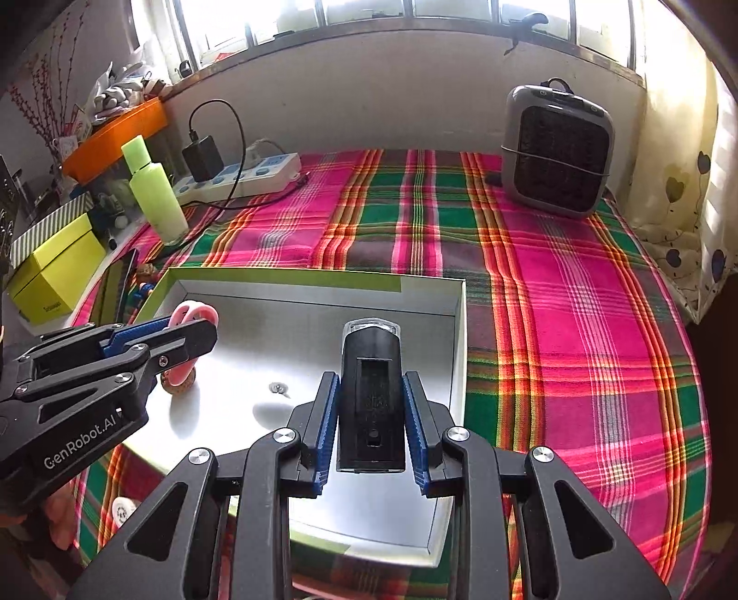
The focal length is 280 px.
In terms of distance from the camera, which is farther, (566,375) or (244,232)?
(244,232)

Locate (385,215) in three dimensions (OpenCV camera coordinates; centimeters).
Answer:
(1.9, -9.2, 26.8)

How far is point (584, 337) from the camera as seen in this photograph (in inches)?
6.23

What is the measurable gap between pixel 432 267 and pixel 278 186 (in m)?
0.238

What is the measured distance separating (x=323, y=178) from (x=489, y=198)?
206 millimetres

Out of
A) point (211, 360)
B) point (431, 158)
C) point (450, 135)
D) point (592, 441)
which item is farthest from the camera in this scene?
point (450, 135)

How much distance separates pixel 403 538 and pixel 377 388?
0.084 meters

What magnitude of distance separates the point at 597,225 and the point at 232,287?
14.77 inches

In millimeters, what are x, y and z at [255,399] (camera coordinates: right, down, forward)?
(-70, 57, 164)

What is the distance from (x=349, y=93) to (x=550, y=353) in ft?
1.541

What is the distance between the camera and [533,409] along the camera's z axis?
0.136 metres

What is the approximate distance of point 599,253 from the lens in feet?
0.672

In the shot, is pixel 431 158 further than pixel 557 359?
Yes

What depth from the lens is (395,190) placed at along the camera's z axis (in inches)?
11.63

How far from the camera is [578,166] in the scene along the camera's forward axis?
18.9cm

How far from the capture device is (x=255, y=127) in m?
0.433

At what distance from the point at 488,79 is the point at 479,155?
0.485 ft

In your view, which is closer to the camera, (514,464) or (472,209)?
(514,464)

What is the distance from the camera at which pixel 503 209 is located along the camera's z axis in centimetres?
25.6

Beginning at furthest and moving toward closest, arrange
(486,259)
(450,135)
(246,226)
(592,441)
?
1. (450,135)
2. (246,226)
3. (486,259)
4. (592,441)

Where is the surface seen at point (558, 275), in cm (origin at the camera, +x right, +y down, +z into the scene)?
(15.9, -2.8, 19.5)

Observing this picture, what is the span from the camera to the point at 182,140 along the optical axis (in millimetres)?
452

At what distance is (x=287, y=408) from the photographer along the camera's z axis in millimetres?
137
